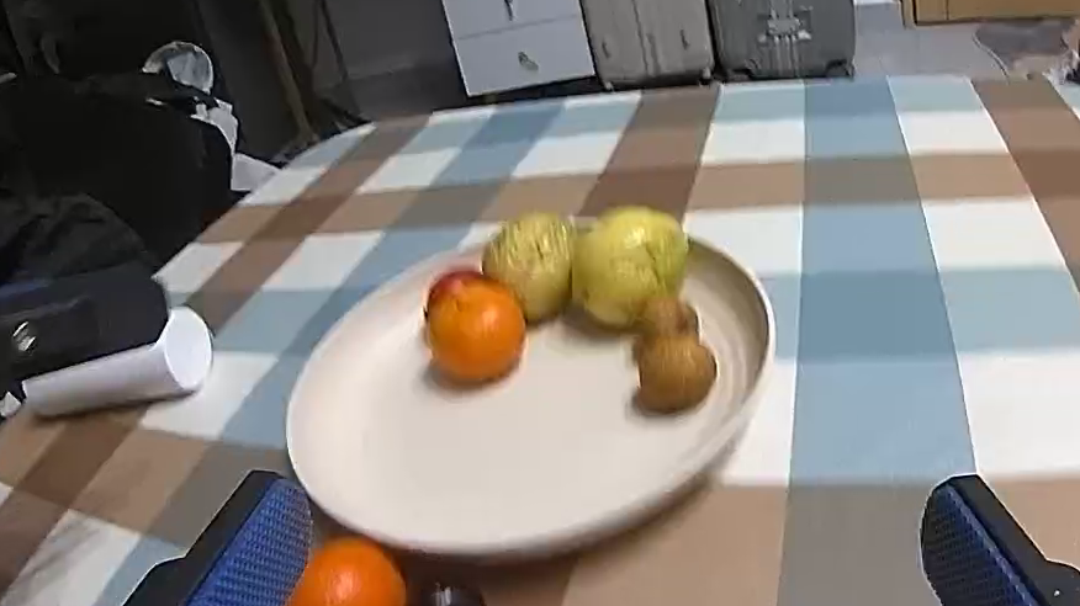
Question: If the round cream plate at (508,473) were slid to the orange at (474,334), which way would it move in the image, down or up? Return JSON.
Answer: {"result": "up"}

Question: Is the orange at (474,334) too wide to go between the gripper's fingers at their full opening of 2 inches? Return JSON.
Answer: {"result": false}

